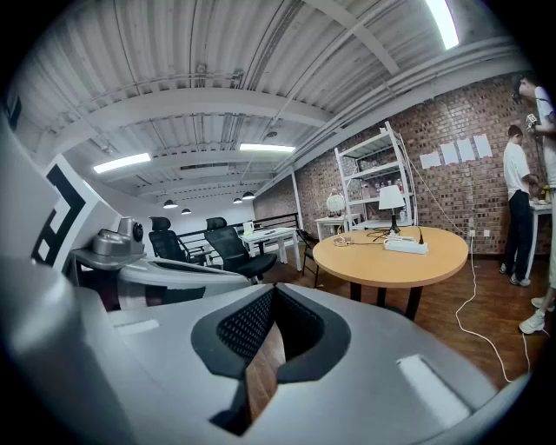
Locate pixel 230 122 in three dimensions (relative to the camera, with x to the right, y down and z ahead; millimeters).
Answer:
(-907, -1873, 2135)

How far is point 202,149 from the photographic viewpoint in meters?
2.798

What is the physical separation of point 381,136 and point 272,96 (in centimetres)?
172.2

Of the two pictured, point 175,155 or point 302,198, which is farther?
point 302,198

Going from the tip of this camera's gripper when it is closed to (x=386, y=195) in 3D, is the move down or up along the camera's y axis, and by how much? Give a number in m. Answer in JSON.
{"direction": "up", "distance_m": 0.234}

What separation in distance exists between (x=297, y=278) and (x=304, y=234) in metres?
0.772

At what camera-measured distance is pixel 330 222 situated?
2.545m

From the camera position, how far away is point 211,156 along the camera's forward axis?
9.516ft

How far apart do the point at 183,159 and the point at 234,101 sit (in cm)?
208.2

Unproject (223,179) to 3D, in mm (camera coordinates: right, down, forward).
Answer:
(-1993, -1489, 4566)

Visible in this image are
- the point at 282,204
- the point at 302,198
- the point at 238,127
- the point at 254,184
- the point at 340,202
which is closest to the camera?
the point at 340,202

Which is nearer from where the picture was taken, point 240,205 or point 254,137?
point 254,137

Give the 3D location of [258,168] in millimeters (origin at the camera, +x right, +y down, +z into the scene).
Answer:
(-665, -1794, 4384)

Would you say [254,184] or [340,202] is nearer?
[340,202]

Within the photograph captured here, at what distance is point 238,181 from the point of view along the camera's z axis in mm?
4856

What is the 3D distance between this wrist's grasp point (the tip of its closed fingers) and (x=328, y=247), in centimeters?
88.7

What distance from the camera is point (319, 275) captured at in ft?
6.201

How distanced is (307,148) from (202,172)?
3.014 meters

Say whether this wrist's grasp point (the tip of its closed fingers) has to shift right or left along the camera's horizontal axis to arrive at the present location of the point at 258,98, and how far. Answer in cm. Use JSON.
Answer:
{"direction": "left", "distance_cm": 27.8}

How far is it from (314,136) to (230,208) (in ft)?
14.721

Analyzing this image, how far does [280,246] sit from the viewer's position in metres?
2.592

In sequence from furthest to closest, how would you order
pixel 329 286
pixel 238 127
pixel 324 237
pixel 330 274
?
pixel 324 237
pixel 238 127
pixel 330 274
pixel 329 286

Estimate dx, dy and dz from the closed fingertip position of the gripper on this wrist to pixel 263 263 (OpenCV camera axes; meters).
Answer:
(-0.155, 0.463, 1.383)

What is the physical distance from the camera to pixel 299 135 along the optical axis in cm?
301.7

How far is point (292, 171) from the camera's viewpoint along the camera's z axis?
13.376 feet

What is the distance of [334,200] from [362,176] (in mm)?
1433

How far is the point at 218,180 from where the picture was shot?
4484 millimetres
